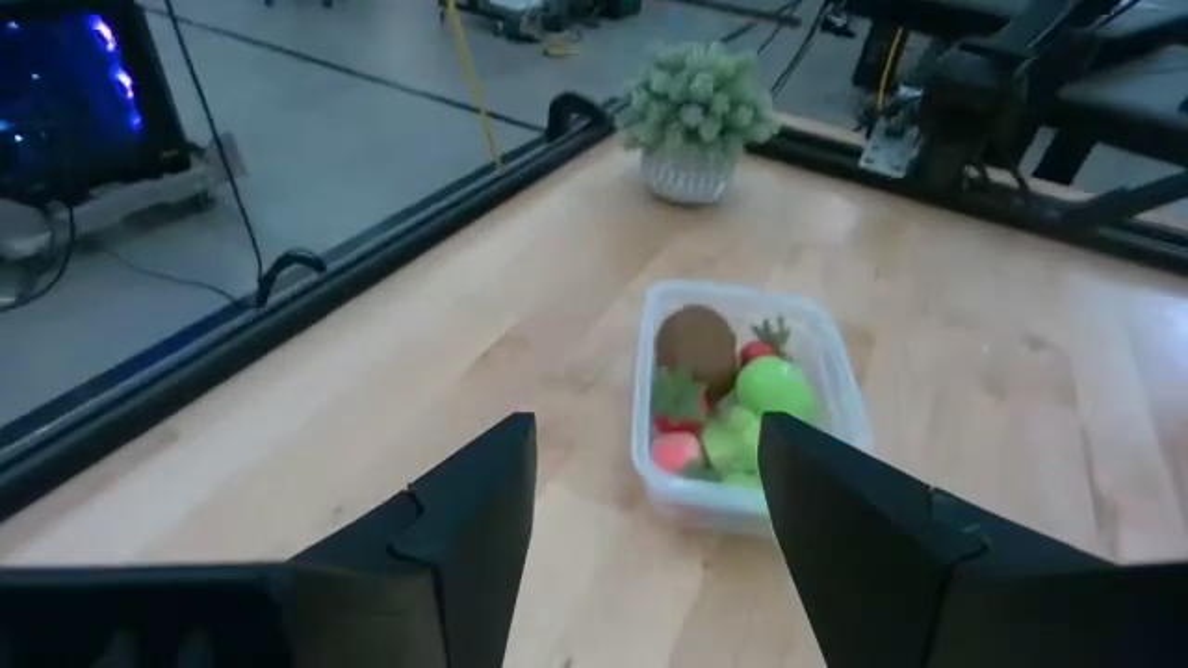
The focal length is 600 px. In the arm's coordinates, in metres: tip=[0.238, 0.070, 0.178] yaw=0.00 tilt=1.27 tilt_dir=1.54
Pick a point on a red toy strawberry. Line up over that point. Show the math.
Red toy strawberry: pixel (678, 392)
Going straight down, the gripper lands: below the image
Error right in the image ~ 0.048 m
Error up in the image ~ 0.174 m
Image right, in the arm's axes = (cos(yaw), sin(yaw)) = (cos(0.00), sin(0.00)) = (1.000, 0.000)
Image up, in the arm's axes = (-sin(yaw), cos(yaw)) = (0.000, 1.000)
Move = error right * image right + error up * image up = 0.048 * (1.000, 0.000) + 0.174 * (0.000, 1.000) = (0.048, 0.174) m
Goal = tip + move = (0.238, 0.070) + (0.048, 0.174) = (0.286, 0.244) m
Length of the move = sqrt(0.048**2 + 0.174**2) = 0.180 m
Lined up to begin with (within 0.02 m)? 0.180 >= 0.02, so no
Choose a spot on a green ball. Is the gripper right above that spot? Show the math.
Green ball: pixel (773, 390)
Going straight down, the gripper lands: below the image
Error right in the image ~ 0.101 m
Error up in the image ~ 0.175 m
Image right, in the arm's axes = (cos(yaw), sin(yaw)) = (cos(0.00), sin(0.00)) = (1.000, 0.000)
Image up, in the arm's axes = (-sin(yaw), cos(yaw)) = (0.000, 1.000)
Move = error right * image right + error up * image up = 0.101 * (1.000, 0.000) + 0.175 * (0.000, 1.000) = (0.101, 0.175) m
Goal = tip + move = (0.238, 0.070) + (0.101, 0.175) = (0.339, 0.245) m
Length of the move = sqrt(0.101**2 + 0.175**2) = 0.202 m
Lined up (within 0.02 m)? 0.202 >= 0.02, so no
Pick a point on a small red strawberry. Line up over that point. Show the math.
Small red strawberry: pixel (756, 349)
Going straight down, the gripper lands: below the image
Error right in the image ~ 0.105 m
Error up in the image ~ 0.227 m
Image right, in the arm's axes = (cos(yaw), sin(yaw)) = (cos(0.00), sin(0.00)) = (1.000, 0.000)
Image up, in the arm's axes = (-sin(yaw), cos(yaw)) = (0.000, 1.000)
Move = error right * image right + error up * image up = 0.105 * (1.000, 0.000) + 0.227 * (0.000, 1.000) = (0.105, 0.227) m
Goal = tip + move = (0.238, 0.070) + (0.105, 0.227) = (0.343, 0.297) m
Length of the move = sqrt(0.105**2 + 0.227**2) = 0.250 m
Lined up to begin with (within 0.02 m)? 0.250 >= 0.02, so no
